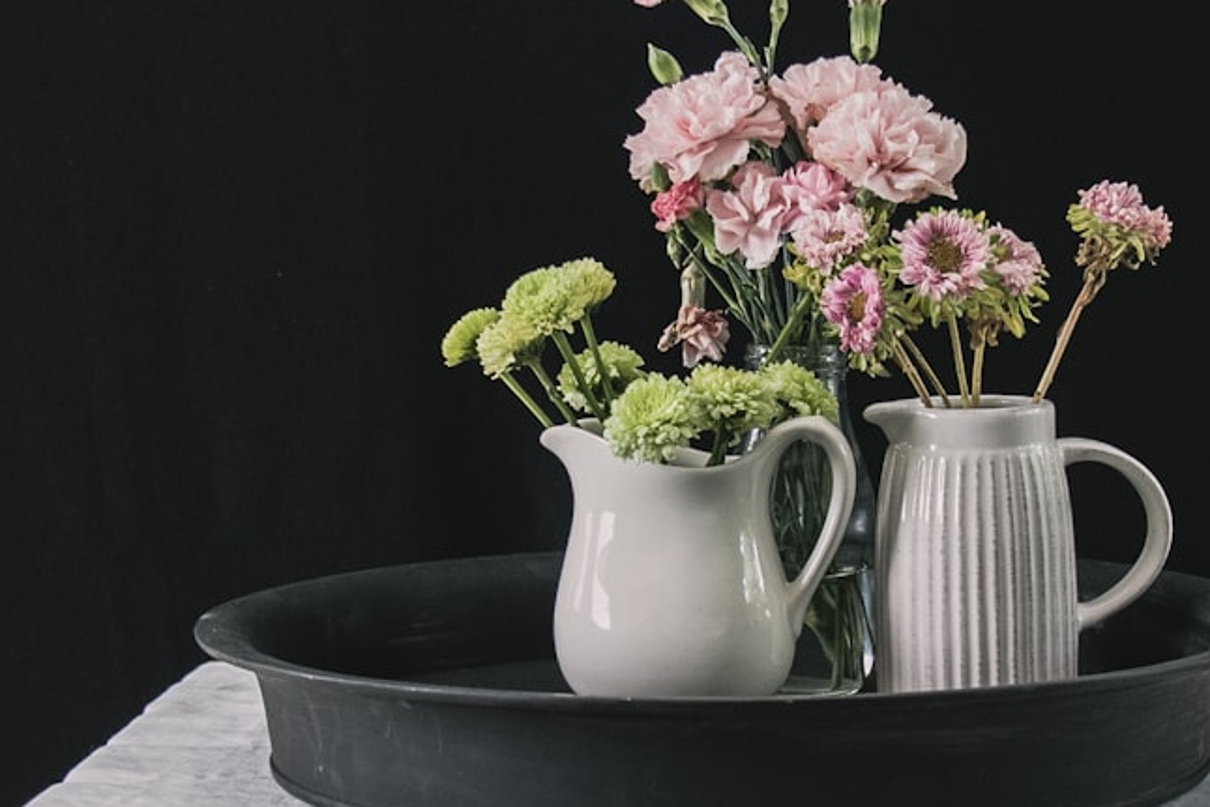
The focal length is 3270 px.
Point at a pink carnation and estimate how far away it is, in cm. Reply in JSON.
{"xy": [703, 124], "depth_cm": 141.9}
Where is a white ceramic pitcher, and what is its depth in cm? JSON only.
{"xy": [684, 566], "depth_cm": 139.7}
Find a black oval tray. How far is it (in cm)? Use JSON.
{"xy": [712, 770], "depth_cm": 130.6}
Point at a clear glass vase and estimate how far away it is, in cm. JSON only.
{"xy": [800, 527], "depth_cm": 148.1}
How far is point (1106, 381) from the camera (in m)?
1.81
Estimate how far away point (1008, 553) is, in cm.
142.0
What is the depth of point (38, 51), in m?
1.79
